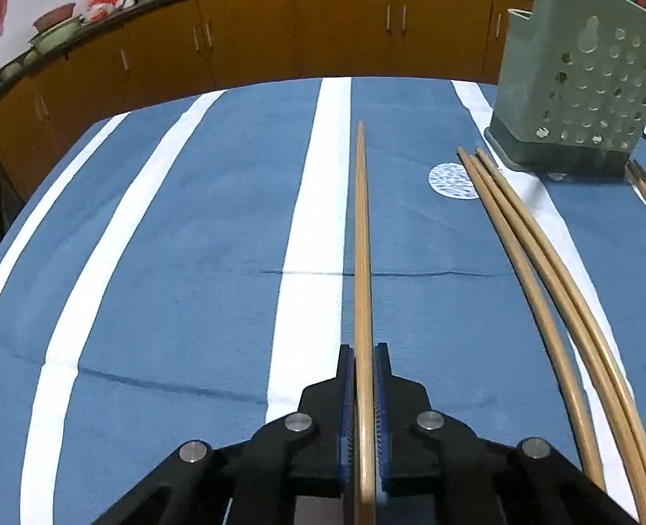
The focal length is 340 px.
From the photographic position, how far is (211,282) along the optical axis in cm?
16.4

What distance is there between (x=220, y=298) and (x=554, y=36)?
0.757 feet

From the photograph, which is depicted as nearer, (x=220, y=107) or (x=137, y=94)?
(x=220, y=107)

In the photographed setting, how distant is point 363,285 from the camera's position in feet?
0.480

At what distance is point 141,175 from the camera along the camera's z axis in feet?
0.777

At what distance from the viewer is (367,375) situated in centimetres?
11.4

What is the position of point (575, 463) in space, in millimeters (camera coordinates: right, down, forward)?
(96, 80, 88)

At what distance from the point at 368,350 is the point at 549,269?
0.103 m

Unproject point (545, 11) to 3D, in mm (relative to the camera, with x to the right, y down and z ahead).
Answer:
(117, -143, 120)

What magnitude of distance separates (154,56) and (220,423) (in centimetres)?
159.0

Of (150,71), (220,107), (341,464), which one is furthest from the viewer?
(150,71)

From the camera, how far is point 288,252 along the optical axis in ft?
0.563

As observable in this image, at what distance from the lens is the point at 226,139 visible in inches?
9.94

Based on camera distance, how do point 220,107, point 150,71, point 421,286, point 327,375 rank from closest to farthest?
1. point 327,375
2. point 421,286
3. point 220,107
4. point 150,71

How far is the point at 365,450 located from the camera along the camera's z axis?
9.5 cm

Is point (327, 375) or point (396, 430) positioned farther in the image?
point (327, 375)

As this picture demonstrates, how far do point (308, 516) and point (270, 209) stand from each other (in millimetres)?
155

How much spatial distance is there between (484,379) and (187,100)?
37.3 cm

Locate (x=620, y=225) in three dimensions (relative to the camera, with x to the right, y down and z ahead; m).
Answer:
(0.199, -0.027, 0.165)

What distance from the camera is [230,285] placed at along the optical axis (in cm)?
16.1

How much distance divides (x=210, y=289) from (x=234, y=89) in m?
0.254

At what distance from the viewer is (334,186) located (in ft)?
0.664
